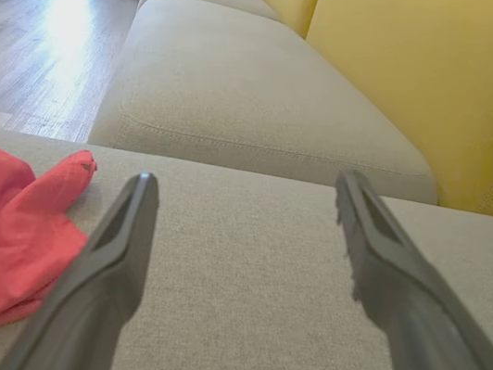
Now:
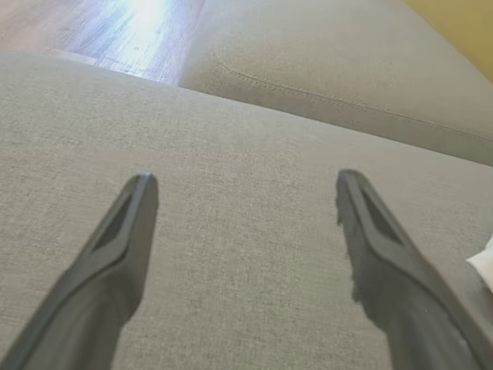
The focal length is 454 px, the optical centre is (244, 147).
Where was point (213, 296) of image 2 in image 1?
hidden
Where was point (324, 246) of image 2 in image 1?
[207, 285]
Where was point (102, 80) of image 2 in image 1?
[0, 142]
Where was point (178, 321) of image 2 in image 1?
out of view
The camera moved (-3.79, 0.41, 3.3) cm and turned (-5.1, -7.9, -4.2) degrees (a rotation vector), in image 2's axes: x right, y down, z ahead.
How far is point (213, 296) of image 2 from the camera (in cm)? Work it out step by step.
Match in image 1: hidden, so can't triangulate
Depth ≈ 23.2 cm
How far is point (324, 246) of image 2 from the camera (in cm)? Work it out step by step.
Match in image 1: (207, 285)
Lens distortion: small
With the camera's turn undone = (207, 285) rotated by (5.1, 7.9, 4.2) degrees = (262, 241)
Disparity in x = 262 − 324 = -62 px
Pixels from centre = 262 − 244 = 18 px
Depth = (focal length × move right − pixels from centre × move ahead) ÷ disparity = (454 × (-3.79) − 18 × 3.3) ÷ (-62) = (-1720.66 − 59.4) ÷ (-62) = -1780.06 ÷ (-62) = 28.7 cm
